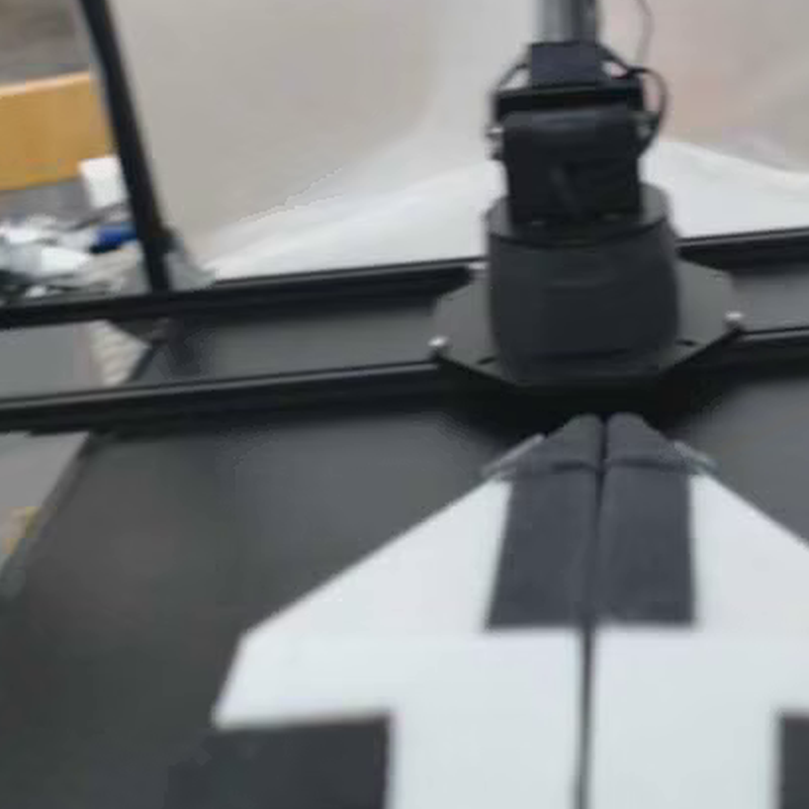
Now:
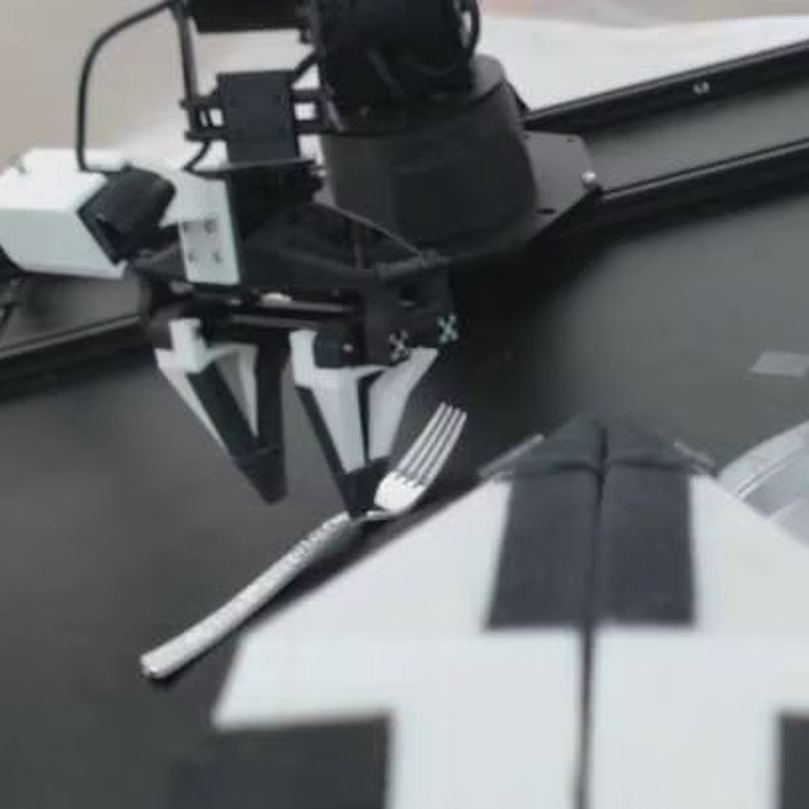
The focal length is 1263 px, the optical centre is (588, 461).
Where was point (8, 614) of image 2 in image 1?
[122, 650]
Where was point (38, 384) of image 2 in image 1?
[177, 426]
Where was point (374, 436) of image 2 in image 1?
hidden
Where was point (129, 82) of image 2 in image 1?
[307, 150]
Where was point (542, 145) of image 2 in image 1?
[693, 277]
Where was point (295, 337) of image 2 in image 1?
moved
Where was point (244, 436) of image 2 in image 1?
moved
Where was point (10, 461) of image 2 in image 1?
[142, 498]
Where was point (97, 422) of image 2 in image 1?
[229, 474]
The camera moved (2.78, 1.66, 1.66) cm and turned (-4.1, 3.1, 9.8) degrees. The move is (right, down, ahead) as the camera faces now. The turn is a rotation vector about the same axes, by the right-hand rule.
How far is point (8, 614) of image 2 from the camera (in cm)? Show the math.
In image 1: (122, 650)
Lens distortion: small
Corrected for the turn = (122, 650) rotated by (4.1, -3.1, -9.8) degrees = (80, 645)
Shift in x = 80 - 8 = 72 px
Pixels from centre = 80 - 588 = -508 px
Depth = (focal length * move right - pixels from centre * move ahead) / shift = (1263 * 2.78 - (-508) * 1.66) / 72 = (3511.14 - (-843.28)) / 72 = 4354.42 / 72 = 60.5 cm
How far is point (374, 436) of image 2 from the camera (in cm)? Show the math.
In image 1: hidden, so can't triangulate
Estimated depth ~ 54.9 cm
